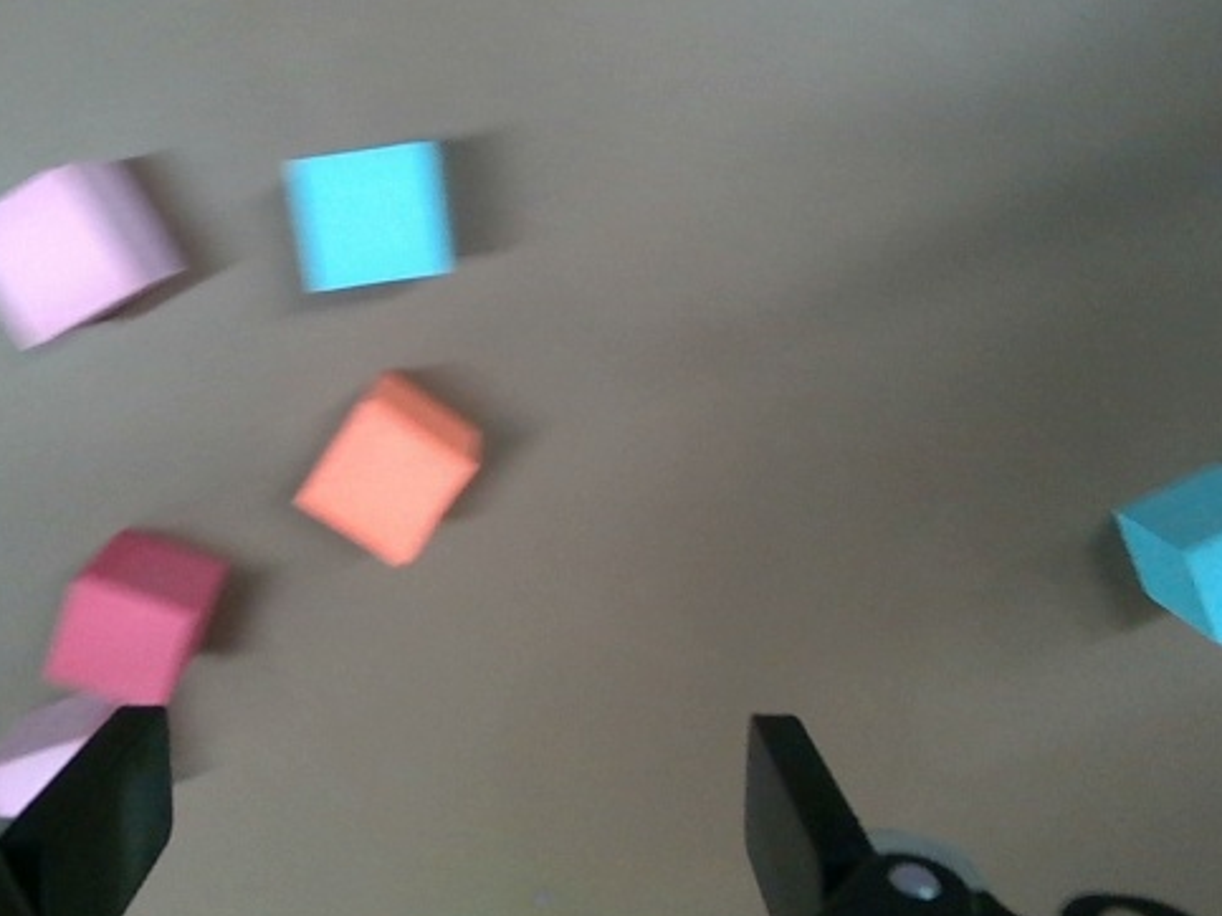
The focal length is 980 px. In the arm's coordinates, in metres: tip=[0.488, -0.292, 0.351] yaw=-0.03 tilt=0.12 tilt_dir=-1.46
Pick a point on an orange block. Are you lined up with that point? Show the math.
Orange block: at (403, 451)
Where the gripper would land: (489, 370)
Offset right in the picture: about -0.040 m
Offset up in the picture: about -0.026 m
Picture right, in the arm's axes = (cos(yaw), sin(yaw)) = (cos(-0.03), sin(-0.03)) = (1.000, -0.030)
Picture up, in the arm's axes = (-sin(yaw), cos(yaw)) = (0.030, 1.000)
Move = offset right * picture right + offset up * picture up = -0.040 * (1.000, -0.030) + (-0.026) * (0.030, 1.000) = (-0.041, -0.025) m
New position = tip + move = (0.488, -0.292) + (-0.041, -0.025) = (0.447, -0.317) m
Distance to move = sqrt((-0.041)^2 + (-0.025)^2) = 0.048 m
Lined up (within 0.02 m)? 0.048 >= 0.02, so no
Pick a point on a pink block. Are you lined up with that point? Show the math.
Pink block: at (72, 244)
Where the gripper would land: (489, 370)
Offset right in the picture: about -0.183 m
Offset up in the picture: about 0.075 m
Picture right, in the arm's axes = (cos(yaw), sin(yaw)) = (cos(-0.03), sin(-0.03)) = (1.000, -0.030)
Picture up, in the arm's axes = (-sin(yaw), cos(yaw)) = (0.030, 1.000)
Move = offset right * picture right + offset up * picture up = -0.183 * (1.000, -0.030) + 0.075 * (0.030, 1.000) = (-0.181, 0.080) m
New position = tip + move = (0.488, -0.292) + (-0.181, 0.080) = (0.307, -0.212) m
Distance to move = sqrt((-0.181)^2 + 0.080^2) = 0.198 m
Lined up (within 0.02 m)? 0.198 >= 0.02, so no
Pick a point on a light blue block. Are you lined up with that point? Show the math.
Light blue block: at (370, 216)
Where the gripper would land: (489, 370)
Offset right in the picture: about -0.050 m
Offset up in the picture: about 0.084 m
Picture right, in the arm's axes = (cos(yaw), sin(yaw)) = (cos(-0.03), sin(-0.03)) = (1.000, -0.030)
Picture up, in the arm's axes = (-sin(yaw), cos(yaw)) = (0.030, 1.000)
Move = offset right * picture right + offset up * picture up = -0.050 * (1.000, -0.030) + 0.084 * (0.030, 1.000) = (-0.047, 0.086) m
New position = tip + move = (0.488, -0.292) + (-0.047, 0.086) = (0.441, -0.206) m
Distance to move = sqrt((-0.047)^2 + 0.086^2) = 0.098 m
Lined up (within 0.02 m)? 0.098 >= 0.02, so no
